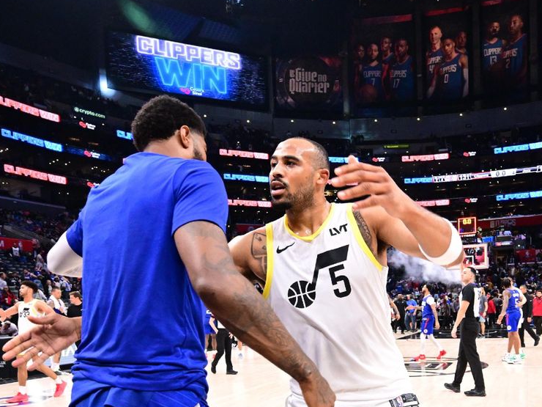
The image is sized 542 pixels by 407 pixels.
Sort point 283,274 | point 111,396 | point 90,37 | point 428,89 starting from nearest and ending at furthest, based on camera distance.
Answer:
point 111,396 → point 283,274 → point 90,37 → point 428,89

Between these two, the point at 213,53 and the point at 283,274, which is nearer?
the point at 283,274

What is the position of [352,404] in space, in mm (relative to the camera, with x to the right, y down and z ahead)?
(430, 1056, 2967)

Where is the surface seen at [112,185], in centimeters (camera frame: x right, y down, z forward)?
(-58, -6, 207)

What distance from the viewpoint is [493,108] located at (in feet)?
176

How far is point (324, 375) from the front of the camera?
3093mm

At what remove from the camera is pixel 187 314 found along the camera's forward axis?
194 cm

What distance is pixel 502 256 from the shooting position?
49.3 meters

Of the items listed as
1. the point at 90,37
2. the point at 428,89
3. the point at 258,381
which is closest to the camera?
the point at 258,381

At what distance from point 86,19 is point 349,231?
156 ft

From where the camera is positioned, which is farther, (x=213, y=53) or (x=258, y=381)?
(x=213, y=53)

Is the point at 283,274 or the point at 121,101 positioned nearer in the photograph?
the point at 283,274

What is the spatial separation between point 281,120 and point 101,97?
1807cm

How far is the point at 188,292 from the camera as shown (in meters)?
1.95

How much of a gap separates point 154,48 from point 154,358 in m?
49.7

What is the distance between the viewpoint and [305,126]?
187ft

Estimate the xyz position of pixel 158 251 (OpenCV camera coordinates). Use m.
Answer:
(-0.37, 0.16, 1.87)

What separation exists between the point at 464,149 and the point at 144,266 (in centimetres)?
5531

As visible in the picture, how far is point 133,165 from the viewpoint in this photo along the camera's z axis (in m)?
2.10

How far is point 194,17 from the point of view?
1992 inches

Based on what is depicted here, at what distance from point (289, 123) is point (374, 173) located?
55.2 meters

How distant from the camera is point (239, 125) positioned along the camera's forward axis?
178ft

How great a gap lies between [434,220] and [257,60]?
53737 millimetres
